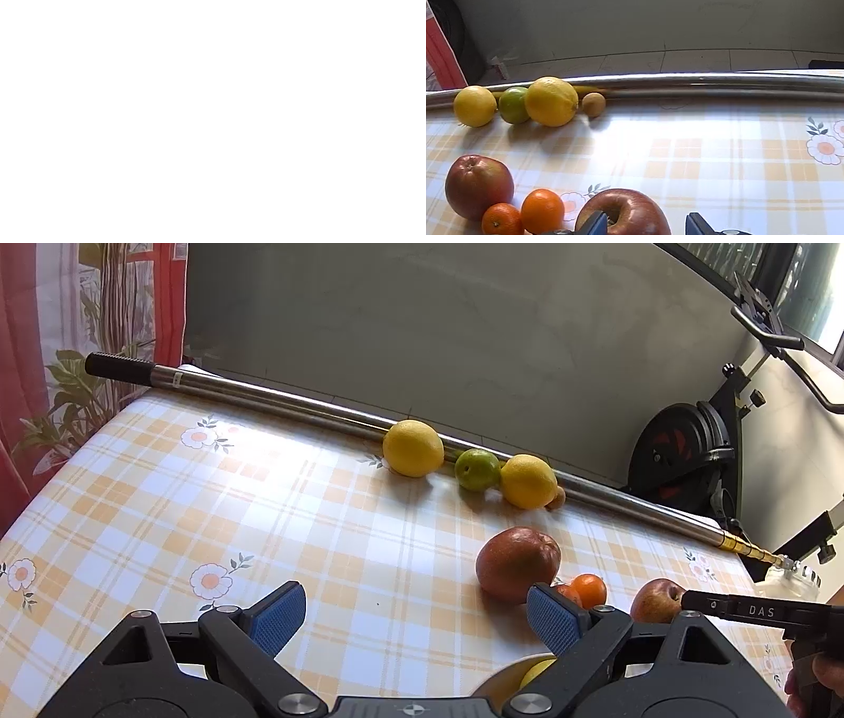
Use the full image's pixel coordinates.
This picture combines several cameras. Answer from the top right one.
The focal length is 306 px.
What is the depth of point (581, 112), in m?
0.35
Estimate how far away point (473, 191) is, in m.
0.23
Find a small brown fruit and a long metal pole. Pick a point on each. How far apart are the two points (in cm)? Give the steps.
Small brown fruit: at (592, 104), depth ≈ 33.2 cm
Long metal pole: at (728, 83), depth ≈ 31.4 cm
Gap across the image ≈ 14.9 cm
Depth gap = 33.2 − 31.4 = 1.8 cm
Total distance = √(gap across the image² + depth gap²) = √(14.9² + 1.8²) = 15.0 cm
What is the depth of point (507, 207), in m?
0.23
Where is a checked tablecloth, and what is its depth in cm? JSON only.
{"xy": [769, 181], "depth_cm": 23.9}
